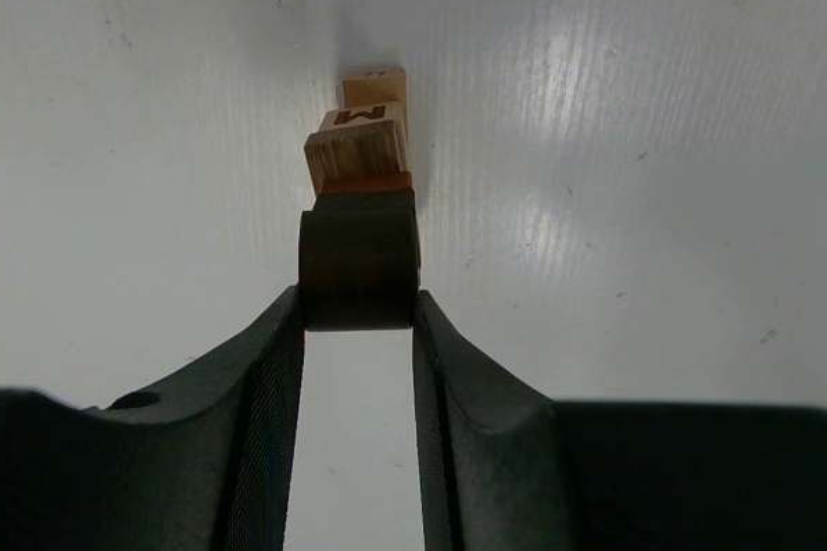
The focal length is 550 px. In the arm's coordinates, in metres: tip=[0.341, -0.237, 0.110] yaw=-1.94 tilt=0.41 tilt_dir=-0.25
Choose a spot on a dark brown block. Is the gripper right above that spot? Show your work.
Dark brown block: at (358, 265)
Spot straight below the gripper: (359, 295)
Offset right in the picture ≈ -0.001 m
Offset up in the picture ≈ 0.007 m
Picture right, in the arm's axes = (cos(yaw), sin(yaw)) = (cos(-1.94), sin(-1.94)) = (-0.361, -0.933)
Picture up, in the arm's axes = (-sin(yaw), cos(yaw)) = (0.933, -0.361)
Move = offset right · picture right + offset up · picture up = -0.001 · (-0.361, -0.933) + 0.007 · (0.933, -0.361) = (0.007, -0.002) m
Target = tip + move = (0.341, -0.237) + (0.007, -0.002) = (0.348, -0.239) m
Length of the move = √(0.007² + (-0.002)²) = 0.007 m
Lined up (within 0.02 m)? 0.007 < 0.02, so yes
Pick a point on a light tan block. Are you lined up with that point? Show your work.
Light tan block: at (360, 154)
Spot straight below the gripper: (359, 295)
Offset right in the picture ≈ -0.004 m
Offset up in the picture ≈ 0.025 m
Picture right, in the arm's axes = (cos(yaw), sin(yaw)) = (cos(-1.94), sin(-1.94)) = (-0.361, -0.933)
Picture up, in the arm's axes = (-sin(yaw), cos(yaw)) = (0.933, -0.361)
Move = offset right · picture right + offset up · picture up = -0.004 · (-0.361, -0.933) + 0.025 · (0.933, -0.361) = (0.025, -0.005) m
Target = tip + move = (0.341, -0.237) + (0.025, -0.005) = (0.366, -0.242) m
Length of the move = √(0.025² + (-0.005)²) = 0.025 m
Lined up (within 0.02 m)? 0.025 ≥ 0.02, so no
